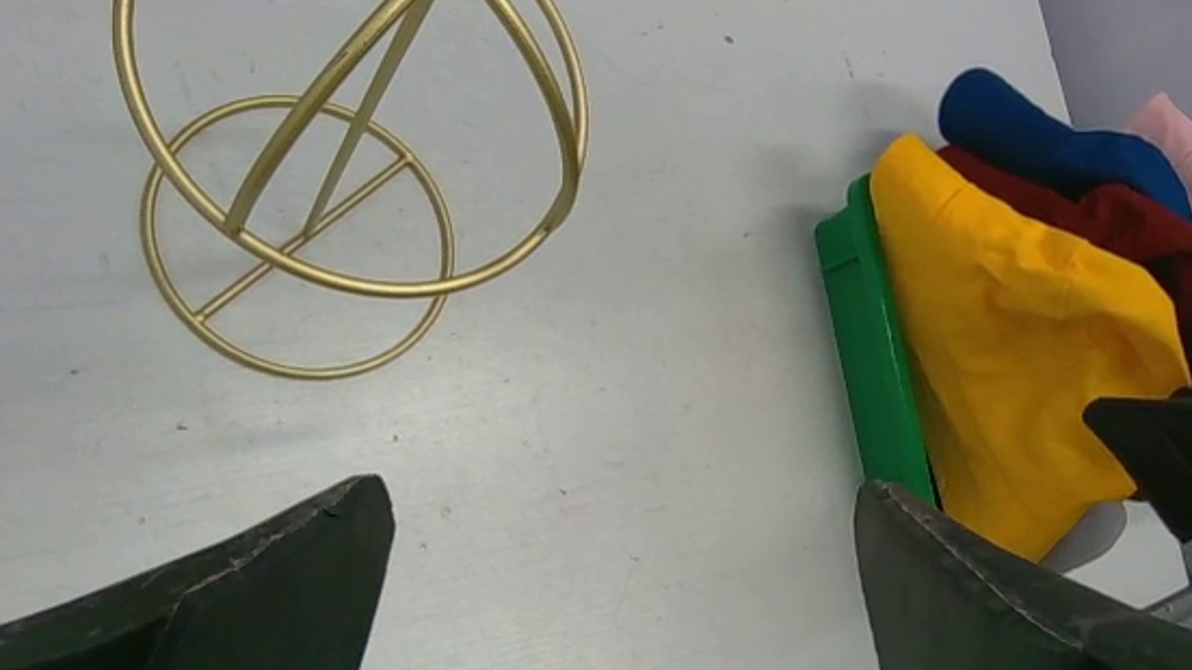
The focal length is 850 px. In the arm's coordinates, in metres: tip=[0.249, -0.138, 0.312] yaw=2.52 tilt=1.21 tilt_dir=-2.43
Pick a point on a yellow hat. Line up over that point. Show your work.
Yellow hat: pixel (1028, 325)
Where the gripper would land: (308, 573)
Gap right in the image ≈ 0.339 m
Gap up in the image ≈ 0.141 m
Image right, in the arm's axes = (cos(yaw), sin(yaw)) = (cos(2.52), sin(2.52)) = (-0.813, 0.582)
Image up, in the arm's axes = (-sin(yaw), cos(yaw)) = (-0.582, -0.813)
Move = gap right * image right + gap up * image up = 0.339 * (-0.813, 0.582) + 0.141 * (-0.582, -0.813) = (-0.358, 0.083) m
New position = tip + move = (0.249, -0.138) + (-0.358, 0.083) = (-0.109, -0.055) m
Length of the move = sqrt((-0.358)^2 + 0.083^2) = 0.367 m
Lined up before the move (within 0.02 m)? 0.367 >= 0.02, so no
